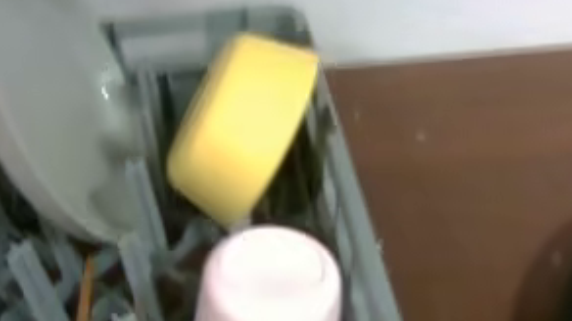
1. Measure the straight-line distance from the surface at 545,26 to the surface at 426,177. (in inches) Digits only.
8.9
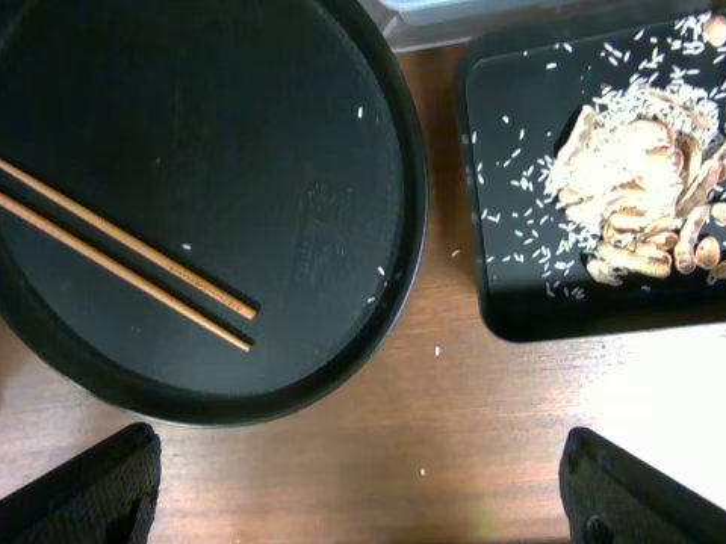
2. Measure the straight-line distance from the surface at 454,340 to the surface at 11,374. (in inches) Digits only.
15.4
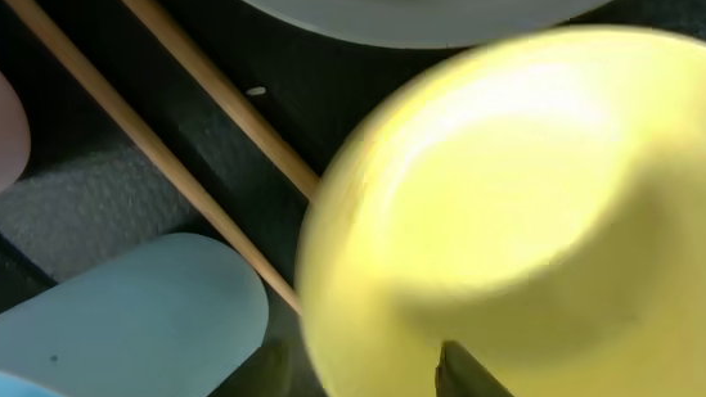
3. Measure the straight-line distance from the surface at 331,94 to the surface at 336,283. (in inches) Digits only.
2.4
